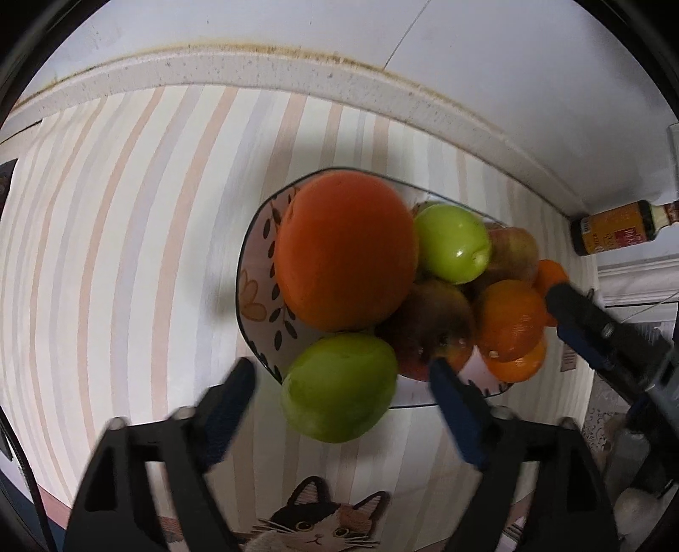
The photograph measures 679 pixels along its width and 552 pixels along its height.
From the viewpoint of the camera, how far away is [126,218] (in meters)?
0.142

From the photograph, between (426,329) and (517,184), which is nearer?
(426,329)

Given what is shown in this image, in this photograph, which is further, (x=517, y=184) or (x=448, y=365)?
(x=517, y=184)

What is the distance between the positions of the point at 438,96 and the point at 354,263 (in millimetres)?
203

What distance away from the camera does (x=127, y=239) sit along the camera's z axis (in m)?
0.142

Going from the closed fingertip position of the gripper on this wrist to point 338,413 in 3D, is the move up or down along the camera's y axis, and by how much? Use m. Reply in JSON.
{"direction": "down", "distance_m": 0.019}

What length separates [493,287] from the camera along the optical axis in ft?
0.485

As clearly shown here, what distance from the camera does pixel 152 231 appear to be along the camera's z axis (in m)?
0.149

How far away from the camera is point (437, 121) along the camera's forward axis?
0.676 feet

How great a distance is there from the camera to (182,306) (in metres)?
0.153

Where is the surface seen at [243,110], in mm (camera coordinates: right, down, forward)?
(-84, -152, 173)

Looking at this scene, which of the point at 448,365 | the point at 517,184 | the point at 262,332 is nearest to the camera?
the point at 448,365

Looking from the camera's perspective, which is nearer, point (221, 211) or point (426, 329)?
point (426, 329)

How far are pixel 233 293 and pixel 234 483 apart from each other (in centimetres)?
15.0

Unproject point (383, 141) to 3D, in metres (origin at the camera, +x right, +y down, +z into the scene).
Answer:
(0.038, -0.134, 0.208)

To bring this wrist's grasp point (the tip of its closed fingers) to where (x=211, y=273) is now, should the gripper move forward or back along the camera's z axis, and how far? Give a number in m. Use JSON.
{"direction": "forward", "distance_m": 0.030}

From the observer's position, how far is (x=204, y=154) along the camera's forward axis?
163mm

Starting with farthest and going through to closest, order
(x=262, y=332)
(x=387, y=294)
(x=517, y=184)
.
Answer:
(x=517, y=184), (x=262, y=332), (x=387, y=294)

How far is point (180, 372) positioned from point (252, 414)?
0.058 m

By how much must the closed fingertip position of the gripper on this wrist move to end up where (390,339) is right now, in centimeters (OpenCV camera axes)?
(2.8, -0.6, 1.3)

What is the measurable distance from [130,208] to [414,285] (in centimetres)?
21.2

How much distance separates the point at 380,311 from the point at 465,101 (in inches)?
8.83

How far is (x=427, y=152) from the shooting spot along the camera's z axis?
0.221m

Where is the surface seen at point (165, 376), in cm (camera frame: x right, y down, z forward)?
(-12.3, 6.2, 14.4)

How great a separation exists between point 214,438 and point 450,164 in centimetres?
28.4

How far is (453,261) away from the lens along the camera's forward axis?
148mm

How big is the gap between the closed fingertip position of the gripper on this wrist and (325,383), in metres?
0.026
